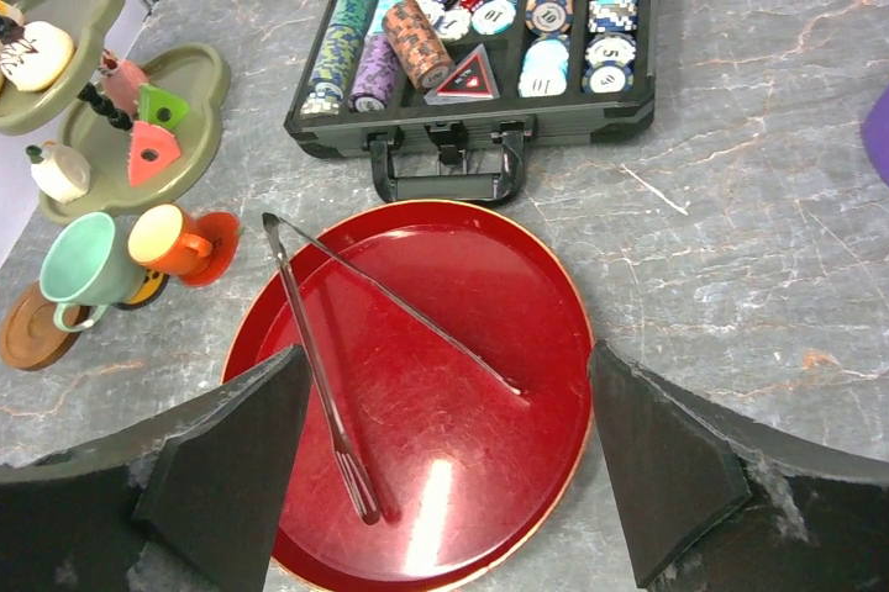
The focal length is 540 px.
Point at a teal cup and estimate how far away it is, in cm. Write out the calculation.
Pixel: (91, 276)
Edge pixels: (47, 298), (126, 242)
Apparent size = sqrt((126 - 47)^2 + (298 - 242)^2) = 97 px
Actual size ≈ 8.7 cm
Distance from the camera = focal length * actual size / apparent size = 540 * 8.7 / 97 = 48.4 cm
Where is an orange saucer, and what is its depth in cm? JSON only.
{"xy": [219, 225], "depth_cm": 55.1}
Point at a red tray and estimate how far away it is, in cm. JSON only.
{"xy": [469, 449], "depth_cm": 37.9}
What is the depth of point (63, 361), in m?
0.54
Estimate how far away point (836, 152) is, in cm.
38.9
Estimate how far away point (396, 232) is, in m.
0.47
